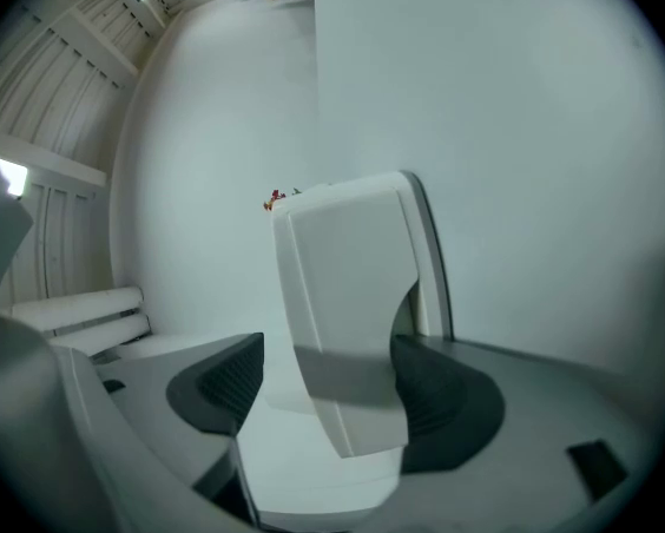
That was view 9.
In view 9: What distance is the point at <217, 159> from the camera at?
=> roughly 99.0 cm
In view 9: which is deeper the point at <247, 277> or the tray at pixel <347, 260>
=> the point at <247, 277>
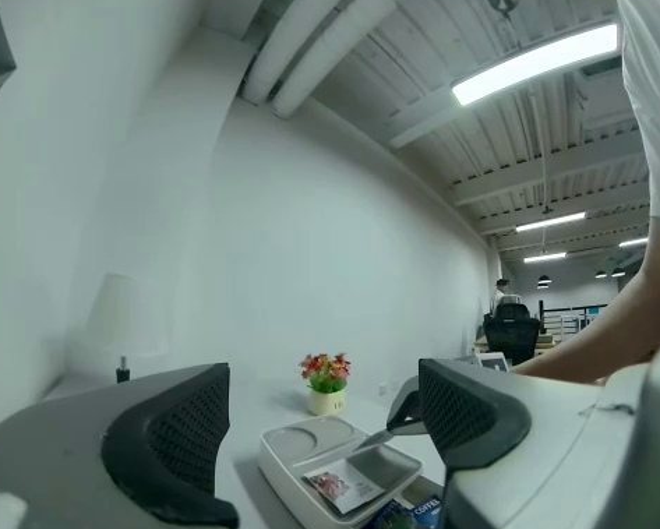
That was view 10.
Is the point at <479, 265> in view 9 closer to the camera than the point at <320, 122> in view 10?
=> yes
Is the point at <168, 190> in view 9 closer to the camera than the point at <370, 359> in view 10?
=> yes
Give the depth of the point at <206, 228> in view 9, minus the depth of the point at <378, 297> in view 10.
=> -71.8 cm
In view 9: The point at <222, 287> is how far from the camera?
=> roughly 105.8 cm
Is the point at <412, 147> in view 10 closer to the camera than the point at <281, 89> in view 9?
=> no
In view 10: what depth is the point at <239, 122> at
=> roughly 111.2 cm
